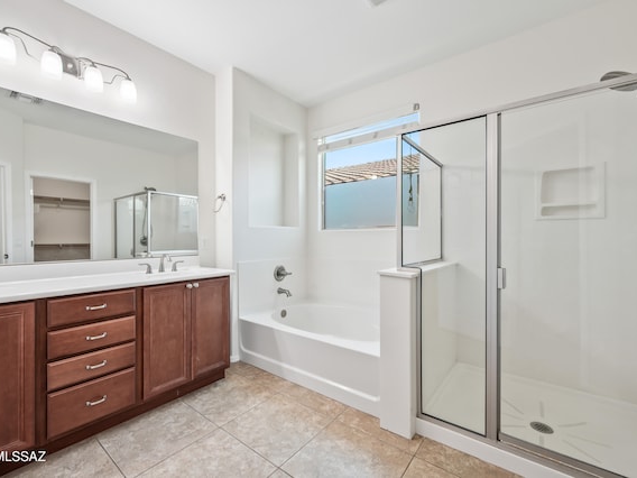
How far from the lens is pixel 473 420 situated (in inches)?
63.2

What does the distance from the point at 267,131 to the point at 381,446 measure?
3.04 m

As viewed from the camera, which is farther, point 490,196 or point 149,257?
point 149,257

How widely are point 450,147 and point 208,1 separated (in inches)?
76.7

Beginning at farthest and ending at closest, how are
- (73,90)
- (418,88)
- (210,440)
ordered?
(418,88)
(73,90)
(210,440)

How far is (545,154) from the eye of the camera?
204 centimetres

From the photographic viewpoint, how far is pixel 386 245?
2.86m

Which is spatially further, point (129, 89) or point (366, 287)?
point (366, 287)

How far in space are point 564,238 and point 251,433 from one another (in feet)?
7.58

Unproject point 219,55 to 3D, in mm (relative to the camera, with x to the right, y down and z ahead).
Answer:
(-868, -1592, 2433)

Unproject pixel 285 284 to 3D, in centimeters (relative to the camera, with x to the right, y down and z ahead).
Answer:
(-37, 50, 311)

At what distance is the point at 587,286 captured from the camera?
189 centimetres

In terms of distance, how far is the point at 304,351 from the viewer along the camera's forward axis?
2179mm

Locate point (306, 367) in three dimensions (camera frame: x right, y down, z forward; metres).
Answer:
(-0.10, 0.98, 2.17)

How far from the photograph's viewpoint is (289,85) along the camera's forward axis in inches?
115

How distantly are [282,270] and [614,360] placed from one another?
2.55m

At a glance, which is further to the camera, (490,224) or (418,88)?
(418,88)

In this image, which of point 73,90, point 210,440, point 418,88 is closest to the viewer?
point 210,440

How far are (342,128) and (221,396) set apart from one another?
9.02ft

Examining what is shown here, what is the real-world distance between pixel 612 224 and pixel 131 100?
3317 mm

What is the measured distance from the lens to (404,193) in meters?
1.86

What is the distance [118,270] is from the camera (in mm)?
2094

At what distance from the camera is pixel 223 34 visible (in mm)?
2170
